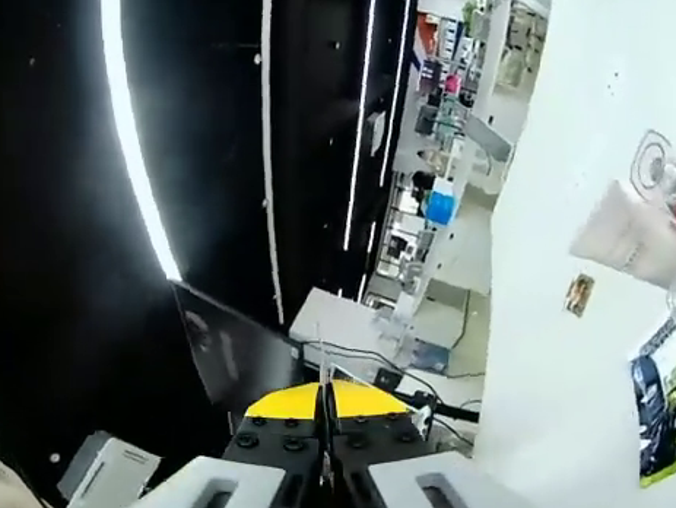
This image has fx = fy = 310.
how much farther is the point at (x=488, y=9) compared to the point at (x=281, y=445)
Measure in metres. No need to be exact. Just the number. 2.7
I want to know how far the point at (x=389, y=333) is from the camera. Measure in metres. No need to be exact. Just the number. 4.1
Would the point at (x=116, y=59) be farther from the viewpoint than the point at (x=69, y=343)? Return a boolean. False
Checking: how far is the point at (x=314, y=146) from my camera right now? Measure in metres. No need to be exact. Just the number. 3.7
